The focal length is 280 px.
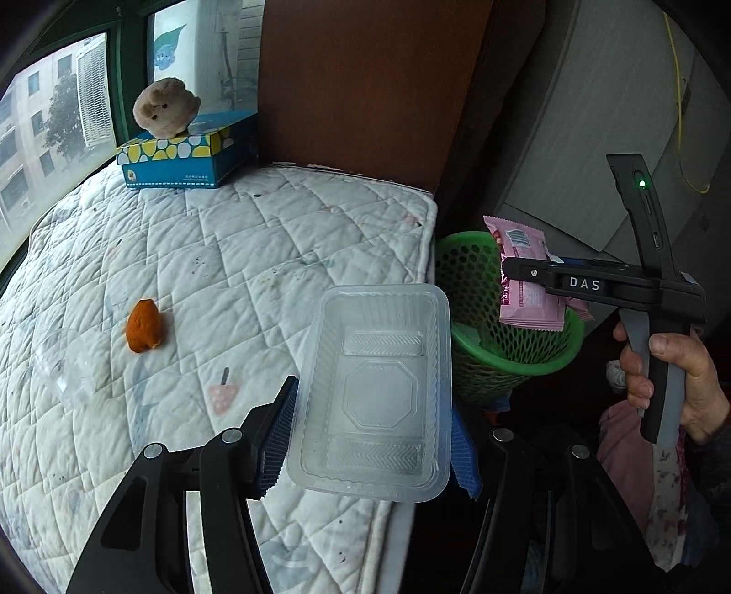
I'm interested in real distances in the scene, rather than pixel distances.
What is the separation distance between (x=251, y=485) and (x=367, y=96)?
41.7cm

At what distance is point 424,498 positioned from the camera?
8.5 cm

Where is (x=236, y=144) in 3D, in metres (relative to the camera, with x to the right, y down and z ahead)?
(-0.191, -0.249, 0.335)

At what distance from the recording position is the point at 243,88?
2.358 feet

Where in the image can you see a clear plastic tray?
(375, 392)

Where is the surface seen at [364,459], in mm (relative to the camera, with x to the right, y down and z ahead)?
(0, 66, 112)

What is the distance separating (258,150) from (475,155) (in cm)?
53.0

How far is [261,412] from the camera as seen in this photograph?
0.088 metres

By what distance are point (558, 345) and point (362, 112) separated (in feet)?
1.481

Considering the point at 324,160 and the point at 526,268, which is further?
the point at 324,160

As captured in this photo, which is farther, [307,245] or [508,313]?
[307,245]

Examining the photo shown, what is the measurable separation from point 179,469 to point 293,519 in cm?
11.7

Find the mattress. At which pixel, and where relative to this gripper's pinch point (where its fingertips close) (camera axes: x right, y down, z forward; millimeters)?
(238,255), offset (-131, -92, 138)

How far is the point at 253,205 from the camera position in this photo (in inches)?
12.76

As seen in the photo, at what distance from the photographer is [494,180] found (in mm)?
626

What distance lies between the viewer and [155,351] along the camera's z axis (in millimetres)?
193

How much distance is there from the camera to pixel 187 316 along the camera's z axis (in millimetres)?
218

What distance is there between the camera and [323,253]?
28.2 cm

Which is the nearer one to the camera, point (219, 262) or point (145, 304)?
point (145, 304)
